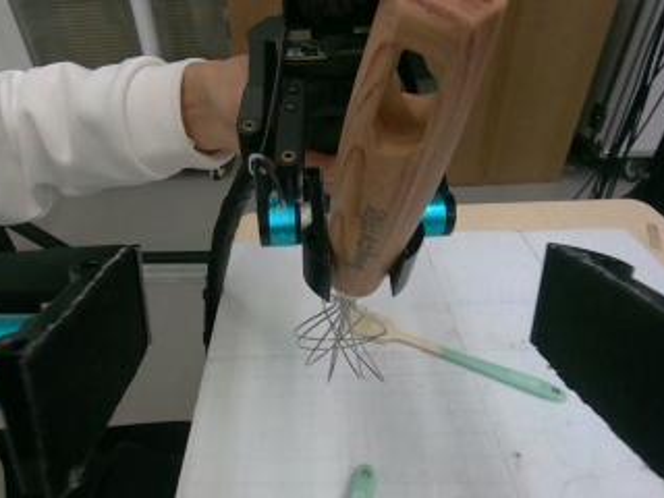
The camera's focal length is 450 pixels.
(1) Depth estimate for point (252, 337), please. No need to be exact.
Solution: That's 453 millimetres.
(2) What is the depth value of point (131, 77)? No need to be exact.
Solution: 291 millimetres, roughly.
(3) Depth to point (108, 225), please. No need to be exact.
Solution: That's 1743 millimetres.
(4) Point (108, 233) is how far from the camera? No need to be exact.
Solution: Approximately 1696 millimetres.
